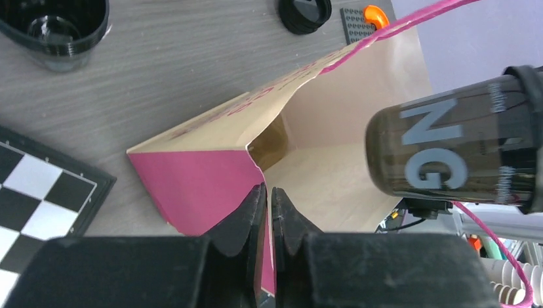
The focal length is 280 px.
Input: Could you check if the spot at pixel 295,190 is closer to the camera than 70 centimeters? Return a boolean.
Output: True
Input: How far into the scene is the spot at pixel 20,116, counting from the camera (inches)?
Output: About 12.0 inches.
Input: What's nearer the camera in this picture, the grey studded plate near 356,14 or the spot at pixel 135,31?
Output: Going with the spot at pixel 135,31.
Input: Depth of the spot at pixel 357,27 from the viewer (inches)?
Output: The depth is 24.6 inches.
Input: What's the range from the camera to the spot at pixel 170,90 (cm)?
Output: The camera is 39.6 centimeters from the spot at pixel 170,90.
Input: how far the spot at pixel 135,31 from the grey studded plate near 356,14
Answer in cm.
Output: I'd say 47.0 centimeters.
